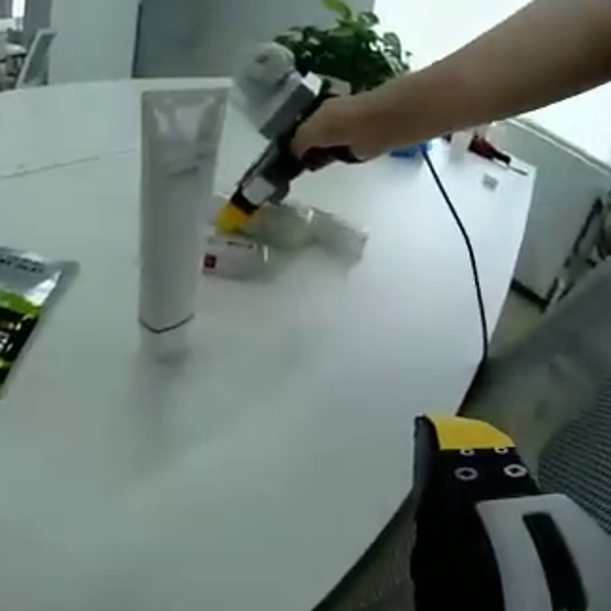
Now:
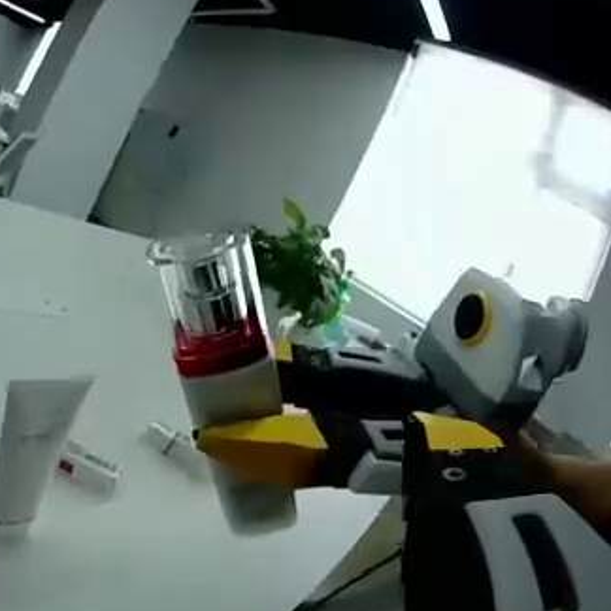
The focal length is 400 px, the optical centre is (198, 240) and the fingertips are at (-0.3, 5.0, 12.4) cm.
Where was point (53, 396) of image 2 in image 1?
[196, 108]
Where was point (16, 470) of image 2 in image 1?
[166, 237]
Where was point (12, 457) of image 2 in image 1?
[160, 216]
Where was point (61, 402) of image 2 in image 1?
[205, 118]
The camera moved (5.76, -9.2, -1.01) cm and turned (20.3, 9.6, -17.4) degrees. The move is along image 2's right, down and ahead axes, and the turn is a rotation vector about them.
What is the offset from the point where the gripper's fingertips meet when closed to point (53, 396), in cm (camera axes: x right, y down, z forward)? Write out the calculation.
In image 1: (196, 108)
Lens distortion: too large to triangulate
Depth by eye: about 21.7 cm
Right of the camera: about -8.7 cm
Down from the camera: about 9.4 cm
Offset = (right, down, depth) - fingertips = (-8.7, 9.4, 21.7) - (-0.3, 5.0, 12.4) = (-8.4, 4.4, 9.3) cm
If I closed now, would that point be between the fingertips? no
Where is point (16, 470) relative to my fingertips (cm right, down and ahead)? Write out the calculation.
In image 1: (166, 237)
Lens distortion: too large to triangulate
Depth by eye: about 21.7 cm
Right of the camera: about -12.3 cm
Down from the camera: about 15.6 cm
Offset = (right, down, depth) - fingertips = (-12.3, 15.6, 21.7) - (-0.3, 5.0, 12.4) = (-12.0, 10.6, 9.3) cm
If I closed now, would that point be between the fingertips? no
